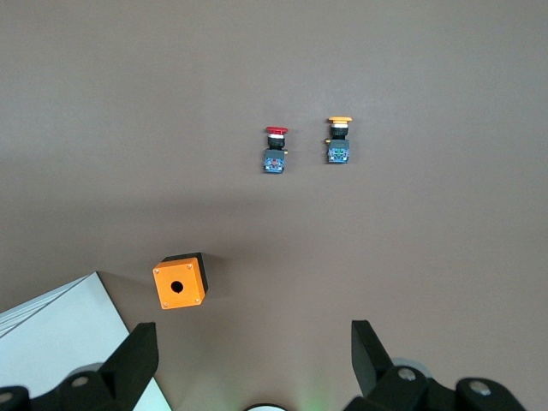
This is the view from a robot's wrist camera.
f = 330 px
(1) what correction lines the end effector up with the red-capped button? horizontal and vertical
A rough figure will do.
Solution: right by 1 centimeter, then up by 14 centimeters
(2) Along the line the hand is pointing, how far ahead of the fingertips does the red-capped button lie? A rough figure will do.
Solution: approximately 42 centimeters
